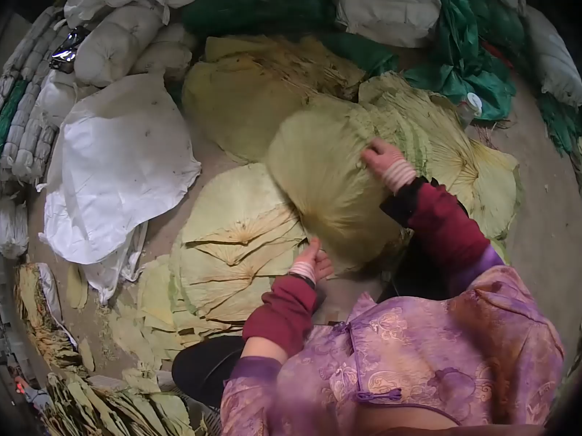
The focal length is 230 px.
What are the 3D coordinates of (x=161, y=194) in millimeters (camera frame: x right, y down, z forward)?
(-502, -92, 763)

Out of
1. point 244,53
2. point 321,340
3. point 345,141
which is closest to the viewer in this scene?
point 321,340

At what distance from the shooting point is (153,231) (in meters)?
0.825

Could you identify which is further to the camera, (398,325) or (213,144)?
(213,144)

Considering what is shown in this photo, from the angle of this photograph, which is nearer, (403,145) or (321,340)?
(321,340)

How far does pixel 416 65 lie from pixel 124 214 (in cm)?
146.9

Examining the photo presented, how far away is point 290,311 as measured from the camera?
390mm

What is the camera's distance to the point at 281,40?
684mm

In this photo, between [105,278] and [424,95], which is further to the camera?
[105,278]

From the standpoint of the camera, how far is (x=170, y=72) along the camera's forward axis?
82.4 cm

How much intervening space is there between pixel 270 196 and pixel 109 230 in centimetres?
75.3

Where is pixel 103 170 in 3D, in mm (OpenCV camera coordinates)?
(-857, -218, 744)

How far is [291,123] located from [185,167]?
51.8 centimetres

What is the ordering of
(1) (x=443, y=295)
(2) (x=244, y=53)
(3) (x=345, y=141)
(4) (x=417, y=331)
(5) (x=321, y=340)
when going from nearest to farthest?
(4) (x=417, y=331)
(5) (x=321, y=340)
(1) (x=443, y=295)
(3) (x=345, y=141)
(2) (x=244, y=53)

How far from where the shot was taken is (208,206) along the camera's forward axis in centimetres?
75.4

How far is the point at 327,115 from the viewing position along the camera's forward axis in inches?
18.19

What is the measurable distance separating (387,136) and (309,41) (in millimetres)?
589

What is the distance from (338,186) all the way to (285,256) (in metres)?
0.269

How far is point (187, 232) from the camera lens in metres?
0.730

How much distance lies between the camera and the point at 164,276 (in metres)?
0.772

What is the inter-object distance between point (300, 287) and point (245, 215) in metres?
0.364

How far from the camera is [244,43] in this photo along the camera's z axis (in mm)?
638

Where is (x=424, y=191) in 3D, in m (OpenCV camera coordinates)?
(0.222, -0.043, 0.321)
